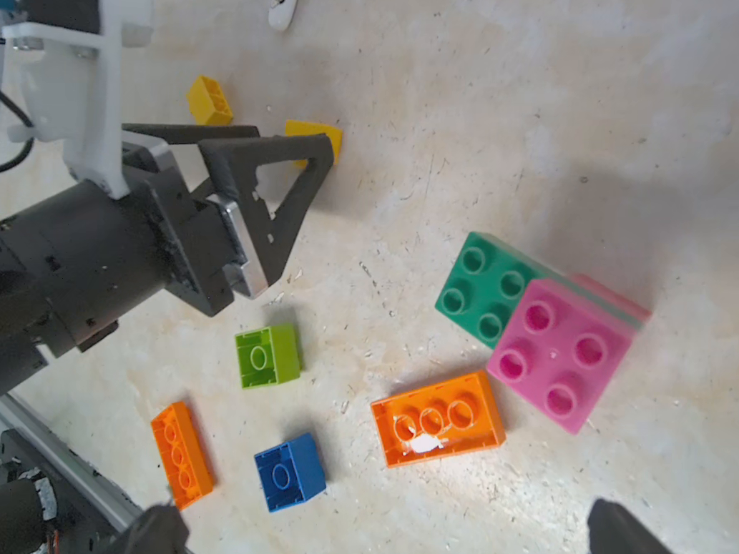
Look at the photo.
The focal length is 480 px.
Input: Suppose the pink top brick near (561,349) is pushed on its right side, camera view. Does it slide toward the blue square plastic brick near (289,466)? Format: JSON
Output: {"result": "yes"}
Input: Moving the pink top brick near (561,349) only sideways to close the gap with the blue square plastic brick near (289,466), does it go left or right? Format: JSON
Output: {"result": "left"}
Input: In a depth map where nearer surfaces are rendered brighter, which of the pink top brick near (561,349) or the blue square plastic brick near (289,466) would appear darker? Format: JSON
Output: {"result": "the blue square plastic brick"}
